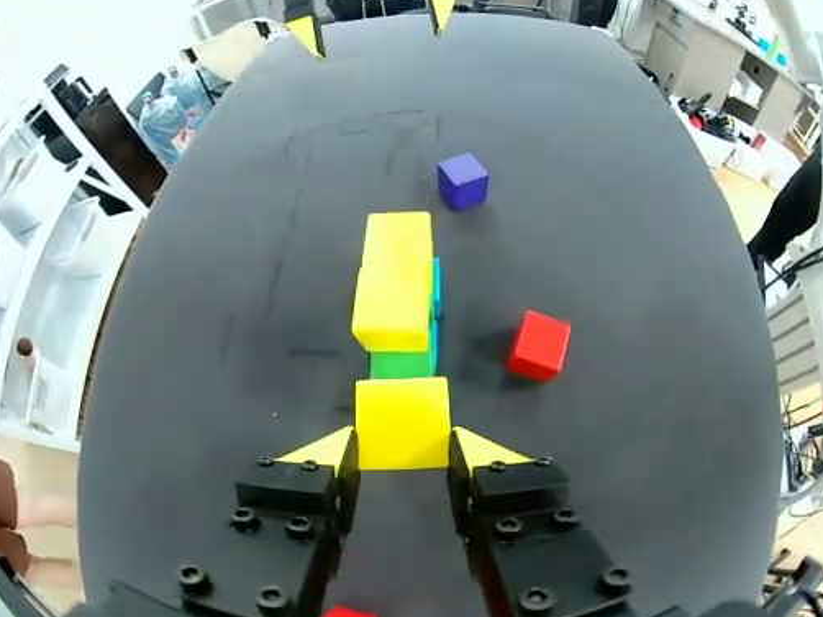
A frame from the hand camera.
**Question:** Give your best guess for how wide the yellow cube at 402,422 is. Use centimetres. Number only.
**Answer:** 2.9

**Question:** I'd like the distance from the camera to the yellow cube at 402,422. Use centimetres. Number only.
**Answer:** 10.3

